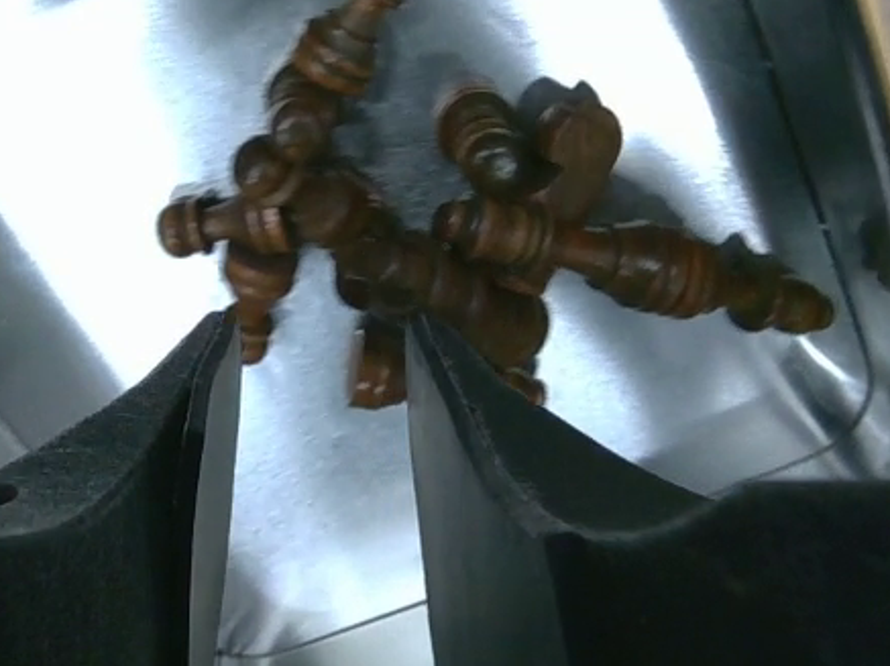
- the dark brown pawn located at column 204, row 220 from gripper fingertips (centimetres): 4.0
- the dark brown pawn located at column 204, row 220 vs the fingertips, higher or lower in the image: higher
